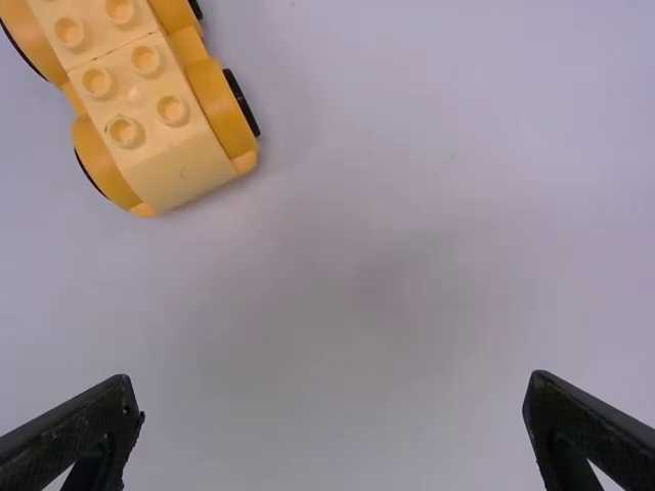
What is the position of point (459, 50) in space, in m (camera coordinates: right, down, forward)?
(0.055, -0.084, 0.168)

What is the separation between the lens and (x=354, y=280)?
174 mm

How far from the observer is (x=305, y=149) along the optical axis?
0.546ft

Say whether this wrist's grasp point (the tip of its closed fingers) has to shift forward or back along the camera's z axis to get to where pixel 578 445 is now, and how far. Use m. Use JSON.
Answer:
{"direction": "back", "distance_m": 0.020}

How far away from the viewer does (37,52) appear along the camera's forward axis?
5.00 inches

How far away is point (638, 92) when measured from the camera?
17.7 cm

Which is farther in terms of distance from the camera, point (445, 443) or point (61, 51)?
point (445, 443)

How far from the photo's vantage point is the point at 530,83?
0.172 m

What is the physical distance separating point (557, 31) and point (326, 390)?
18.5 cm

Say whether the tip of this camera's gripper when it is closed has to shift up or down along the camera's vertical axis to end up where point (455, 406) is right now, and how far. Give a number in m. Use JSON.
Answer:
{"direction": "down", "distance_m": 0.038}

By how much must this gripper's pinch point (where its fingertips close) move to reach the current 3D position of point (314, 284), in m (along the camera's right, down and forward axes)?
(-0.007, -0.020, 0.078)

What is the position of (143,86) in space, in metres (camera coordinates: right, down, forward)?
(-0.057, -0.051, 0.123)

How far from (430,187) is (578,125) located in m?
0.073

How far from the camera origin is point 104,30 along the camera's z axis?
0.396 feet

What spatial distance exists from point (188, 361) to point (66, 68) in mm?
117

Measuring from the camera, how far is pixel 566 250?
182mm

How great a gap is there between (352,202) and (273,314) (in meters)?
0.059

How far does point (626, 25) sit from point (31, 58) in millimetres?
233

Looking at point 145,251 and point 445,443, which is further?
point 445,443

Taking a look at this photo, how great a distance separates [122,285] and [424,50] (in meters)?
0.159

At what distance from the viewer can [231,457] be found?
0.583 ft

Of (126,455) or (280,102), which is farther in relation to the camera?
(280,102)

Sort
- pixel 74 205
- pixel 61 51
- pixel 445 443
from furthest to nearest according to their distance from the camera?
pixel 445 443, pixel 74 205, pixel 61 51

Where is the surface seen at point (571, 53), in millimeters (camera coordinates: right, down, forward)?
(105, -85, 172)

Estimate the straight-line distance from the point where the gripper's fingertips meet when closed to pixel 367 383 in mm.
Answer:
90

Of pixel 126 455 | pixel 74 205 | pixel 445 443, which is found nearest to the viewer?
pixel 126 455

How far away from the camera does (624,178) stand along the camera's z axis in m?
0.181
